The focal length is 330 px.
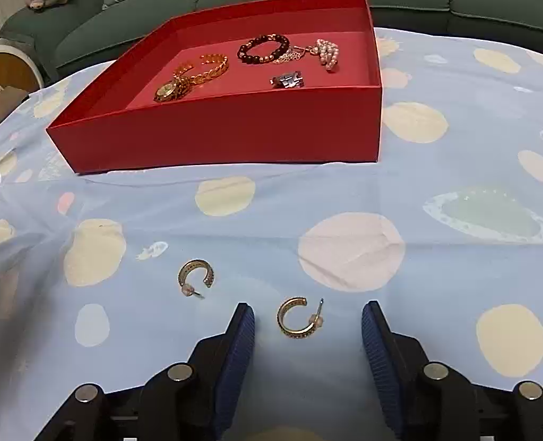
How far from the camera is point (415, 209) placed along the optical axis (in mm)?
152

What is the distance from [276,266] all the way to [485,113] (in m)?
0.187

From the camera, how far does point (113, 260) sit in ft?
0.561

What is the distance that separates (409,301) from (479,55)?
0.928ft

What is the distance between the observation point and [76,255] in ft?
0.591

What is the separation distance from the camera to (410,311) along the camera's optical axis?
0.121 metres

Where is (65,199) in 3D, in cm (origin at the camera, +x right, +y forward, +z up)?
(-16.4, 22.1, 1.7)

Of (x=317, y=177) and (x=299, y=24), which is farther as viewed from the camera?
(x=299, y=24)

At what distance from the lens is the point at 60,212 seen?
0.212 m

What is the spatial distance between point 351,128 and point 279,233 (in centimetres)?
6.6

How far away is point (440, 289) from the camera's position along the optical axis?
123 mm

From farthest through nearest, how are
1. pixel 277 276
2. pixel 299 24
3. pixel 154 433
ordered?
pixel 299 24 > pixel 277 276 > pixel 154 433

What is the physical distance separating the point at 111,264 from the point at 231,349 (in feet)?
0.368

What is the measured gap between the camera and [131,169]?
0.223m

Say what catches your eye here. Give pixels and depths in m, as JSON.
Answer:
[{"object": "red tray", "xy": [226, 129], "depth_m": 0.179}]

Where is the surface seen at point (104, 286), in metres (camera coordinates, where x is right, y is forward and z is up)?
(-0.092, 0.161, -0.035)

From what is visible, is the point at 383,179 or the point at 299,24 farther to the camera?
the point at 299,24

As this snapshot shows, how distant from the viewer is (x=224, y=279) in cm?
14.9
